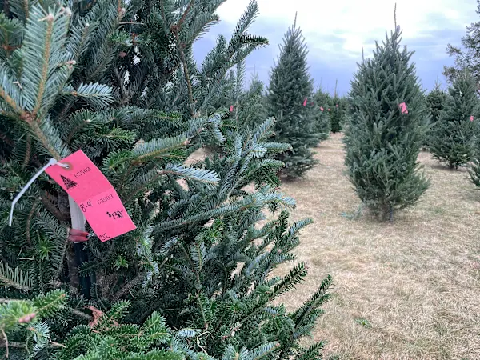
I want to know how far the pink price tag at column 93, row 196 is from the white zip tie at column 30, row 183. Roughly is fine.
80 millimeters
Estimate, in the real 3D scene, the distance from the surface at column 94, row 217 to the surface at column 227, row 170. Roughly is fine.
244 millimeters
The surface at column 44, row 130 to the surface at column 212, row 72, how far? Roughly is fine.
366 millimeters
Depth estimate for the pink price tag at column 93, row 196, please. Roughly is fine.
617 millimeters
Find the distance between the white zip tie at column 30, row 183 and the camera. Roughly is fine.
569 millimeters
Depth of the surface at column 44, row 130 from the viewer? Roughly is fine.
548 millimeters
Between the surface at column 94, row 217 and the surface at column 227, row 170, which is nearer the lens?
the surface at column 94, row 217
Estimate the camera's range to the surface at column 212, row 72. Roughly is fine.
835 millimeters
